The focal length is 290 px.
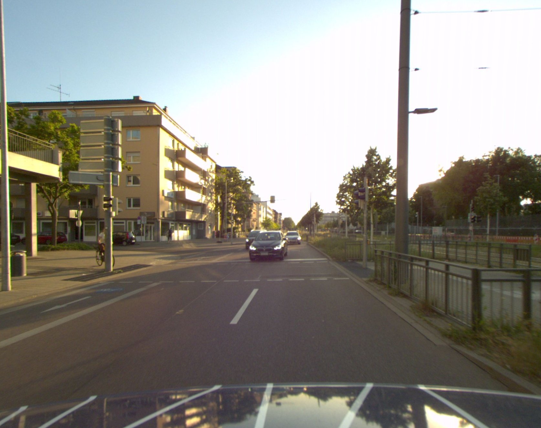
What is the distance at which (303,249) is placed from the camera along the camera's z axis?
2360 cm

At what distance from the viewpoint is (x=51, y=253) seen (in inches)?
759

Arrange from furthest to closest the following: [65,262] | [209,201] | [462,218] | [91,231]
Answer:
1. [462,218]
2. [209,201]
3. [91,231]
4. [65,262]

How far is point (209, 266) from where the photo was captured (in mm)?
14231

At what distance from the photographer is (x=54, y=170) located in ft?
56.2

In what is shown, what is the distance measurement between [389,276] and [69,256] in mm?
18951

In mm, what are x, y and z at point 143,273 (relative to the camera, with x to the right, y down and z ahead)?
(-5451, 2563, 12453)

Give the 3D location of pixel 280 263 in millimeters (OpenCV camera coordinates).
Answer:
(477, 2504, 14568)

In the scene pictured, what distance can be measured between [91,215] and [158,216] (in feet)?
27.1

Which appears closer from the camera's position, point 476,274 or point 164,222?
point 476,274

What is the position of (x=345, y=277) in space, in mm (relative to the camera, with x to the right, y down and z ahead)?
(2516, 2155, 9779)

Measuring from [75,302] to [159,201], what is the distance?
98.2 ft

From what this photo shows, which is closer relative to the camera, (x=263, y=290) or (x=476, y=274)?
(x=263, y=290)

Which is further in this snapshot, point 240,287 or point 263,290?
point 240,287

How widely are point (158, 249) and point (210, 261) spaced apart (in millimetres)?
11533

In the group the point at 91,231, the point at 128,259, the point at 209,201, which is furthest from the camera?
the point at 209,201

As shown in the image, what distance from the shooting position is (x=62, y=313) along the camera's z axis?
6.32 metres

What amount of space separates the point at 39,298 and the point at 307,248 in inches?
736

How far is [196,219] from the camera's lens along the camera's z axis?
154 feet

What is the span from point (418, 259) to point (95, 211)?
35877mm

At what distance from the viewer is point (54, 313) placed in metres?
6.33

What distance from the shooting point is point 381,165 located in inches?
664

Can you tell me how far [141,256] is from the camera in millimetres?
19270
